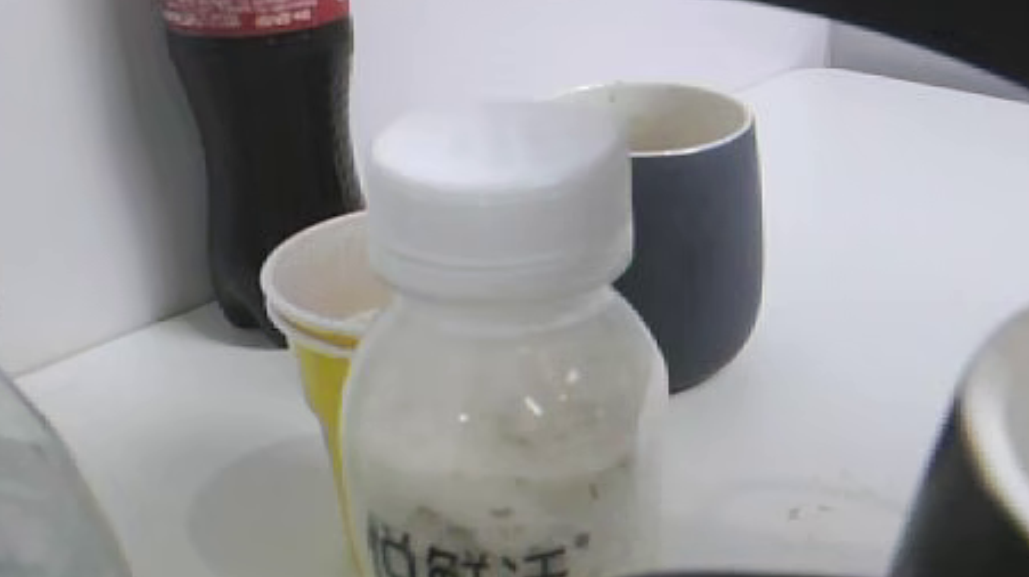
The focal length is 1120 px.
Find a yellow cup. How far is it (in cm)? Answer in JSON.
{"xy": [316, 293], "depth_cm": 27.6}
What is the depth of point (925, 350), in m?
0.392
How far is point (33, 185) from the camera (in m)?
0.387
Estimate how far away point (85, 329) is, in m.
0.417
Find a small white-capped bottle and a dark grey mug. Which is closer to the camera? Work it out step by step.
Small white-capped bottle: pixel (505, 409), depth ≈ 16.5 cm
Dark grey mug: pixel (699, 215), depth ≈ 34.5 cm
Comparison: 16.5 < 34.5
Closer to the camera: small white-capped bottle
